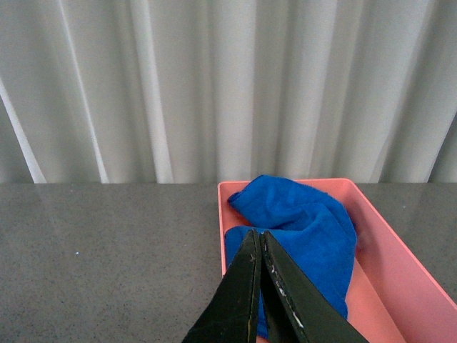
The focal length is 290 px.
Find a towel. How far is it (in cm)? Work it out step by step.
Pixel: (310, 223)
Opposite edges: (238, 212), (353, 263)
Span in the image = sqrt((353 - 238)^2 + (263 - 212)^2) = 126 px
Physical span: about 19.4 cm
Distance from the camera = focal length * physical span / span in the image = 290 * 19.4 / 126 = 44.7 cm
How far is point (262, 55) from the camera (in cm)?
56.6
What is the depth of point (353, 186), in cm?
49.8
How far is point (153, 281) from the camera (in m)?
0.440
